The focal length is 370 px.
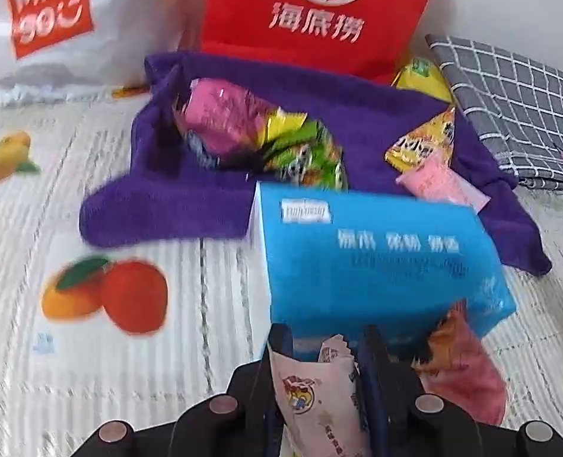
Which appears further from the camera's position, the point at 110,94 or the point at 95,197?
the point at 110,94

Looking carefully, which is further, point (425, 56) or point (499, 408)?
point (425, 56)

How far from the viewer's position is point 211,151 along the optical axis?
254 millimetres

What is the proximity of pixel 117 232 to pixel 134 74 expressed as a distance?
0.200m

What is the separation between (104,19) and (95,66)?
53 mm

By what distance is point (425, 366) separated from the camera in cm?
17.2

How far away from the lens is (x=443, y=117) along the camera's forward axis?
31.6 centimetres

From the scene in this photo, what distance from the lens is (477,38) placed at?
0.456 metres

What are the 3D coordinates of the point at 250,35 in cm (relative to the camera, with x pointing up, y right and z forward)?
(20.0, -3.7, 34.0)

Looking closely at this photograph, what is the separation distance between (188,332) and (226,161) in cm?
12.7

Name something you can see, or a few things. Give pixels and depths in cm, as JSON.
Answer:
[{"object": "blue tissue pack", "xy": [378, 269], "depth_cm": 17.8}, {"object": "pale snack packet", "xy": [330, 430], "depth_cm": 8.1}]

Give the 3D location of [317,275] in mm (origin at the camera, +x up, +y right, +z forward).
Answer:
(-22, 17, 170)

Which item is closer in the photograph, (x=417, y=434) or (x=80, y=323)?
(x=417, y=434)

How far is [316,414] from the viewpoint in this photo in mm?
83

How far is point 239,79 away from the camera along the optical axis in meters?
0.359

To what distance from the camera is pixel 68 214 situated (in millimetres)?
231

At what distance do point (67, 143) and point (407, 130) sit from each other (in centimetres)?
35.0

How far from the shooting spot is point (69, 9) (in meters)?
0.242
